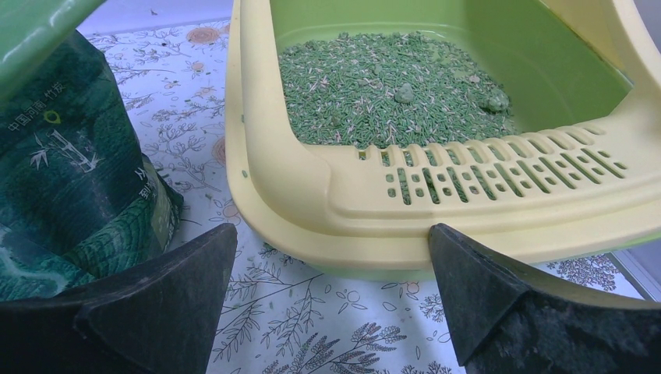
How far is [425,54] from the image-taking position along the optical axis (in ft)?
1.255

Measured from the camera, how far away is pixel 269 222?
5.72 inches

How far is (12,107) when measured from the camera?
124 millimetres

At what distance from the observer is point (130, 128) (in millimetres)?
161

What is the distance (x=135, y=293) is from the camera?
0.076 metres

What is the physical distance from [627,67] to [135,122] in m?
0.383

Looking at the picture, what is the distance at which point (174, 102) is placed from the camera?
0.335 metres

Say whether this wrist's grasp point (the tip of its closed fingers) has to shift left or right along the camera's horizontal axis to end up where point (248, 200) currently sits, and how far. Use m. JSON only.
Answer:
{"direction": "left", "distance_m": 0.037}

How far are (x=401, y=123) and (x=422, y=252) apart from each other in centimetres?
19.5

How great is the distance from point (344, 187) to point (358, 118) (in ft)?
0.585

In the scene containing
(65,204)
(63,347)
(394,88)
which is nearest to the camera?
(63,347)

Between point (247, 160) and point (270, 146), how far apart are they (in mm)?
16

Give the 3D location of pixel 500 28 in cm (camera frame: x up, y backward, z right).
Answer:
(16.1, -33.2, 16.6)

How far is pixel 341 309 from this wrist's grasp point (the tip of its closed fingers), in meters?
0.089

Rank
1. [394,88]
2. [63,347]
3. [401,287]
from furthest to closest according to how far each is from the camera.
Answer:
[394,88], [401,287], [63,347]

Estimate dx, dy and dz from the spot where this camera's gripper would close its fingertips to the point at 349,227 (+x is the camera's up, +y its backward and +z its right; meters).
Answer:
(0.003, 0.009, 0.007)

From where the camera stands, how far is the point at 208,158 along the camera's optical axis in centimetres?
29.1

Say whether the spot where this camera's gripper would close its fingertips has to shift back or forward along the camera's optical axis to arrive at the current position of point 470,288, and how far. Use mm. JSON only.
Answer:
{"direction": "back", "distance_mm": 44}

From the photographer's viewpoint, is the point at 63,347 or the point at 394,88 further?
the point at 394,88

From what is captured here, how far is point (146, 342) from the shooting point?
0.263ft

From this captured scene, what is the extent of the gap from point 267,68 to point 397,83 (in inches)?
8.18

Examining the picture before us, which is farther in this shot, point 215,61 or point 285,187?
point 215,61

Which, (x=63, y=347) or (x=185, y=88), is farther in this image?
(x=185, y=88)

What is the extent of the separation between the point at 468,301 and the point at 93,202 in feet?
0.523

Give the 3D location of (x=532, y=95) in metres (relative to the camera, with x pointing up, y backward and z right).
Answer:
(0.086, -0.302, 0.180)

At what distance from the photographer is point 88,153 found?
14.6 cm

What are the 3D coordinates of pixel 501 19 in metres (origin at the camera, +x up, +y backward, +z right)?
(0.169, -0.329, 0.165)
